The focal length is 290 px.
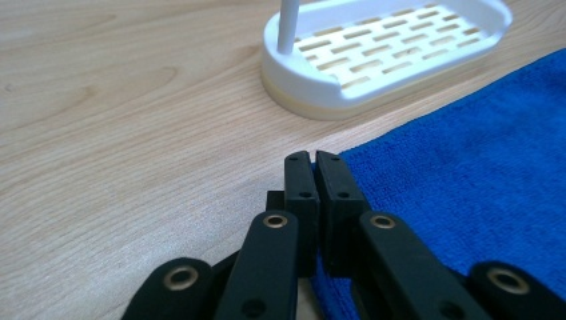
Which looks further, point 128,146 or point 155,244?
point 128,146

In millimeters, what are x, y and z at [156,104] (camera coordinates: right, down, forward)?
(-64, -28, 146)

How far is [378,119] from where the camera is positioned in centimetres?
15.5

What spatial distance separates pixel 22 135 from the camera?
0.419 ft

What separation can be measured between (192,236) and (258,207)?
2.8 cm

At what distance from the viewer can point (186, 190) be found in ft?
0.399

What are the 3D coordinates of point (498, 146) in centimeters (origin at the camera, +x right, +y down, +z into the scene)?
(11.3, -0.8, 15.1)

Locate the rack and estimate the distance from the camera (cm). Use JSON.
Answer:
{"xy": [389, 60], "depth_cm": 16.2}

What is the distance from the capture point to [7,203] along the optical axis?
111mm

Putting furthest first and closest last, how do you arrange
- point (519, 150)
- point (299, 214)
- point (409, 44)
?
1. point (409, 44)
2. point (519, 150)
3. point (299, 214)

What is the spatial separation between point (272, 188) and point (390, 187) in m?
0.050

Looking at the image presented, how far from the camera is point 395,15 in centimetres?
19.3

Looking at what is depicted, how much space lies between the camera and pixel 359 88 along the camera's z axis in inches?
5.59

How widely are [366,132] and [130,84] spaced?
126 millimetres

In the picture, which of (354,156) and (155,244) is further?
(354,156)

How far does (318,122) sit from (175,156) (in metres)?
0.072

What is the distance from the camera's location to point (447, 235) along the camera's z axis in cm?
11.0

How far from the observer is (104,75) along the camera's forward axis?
0.501ft
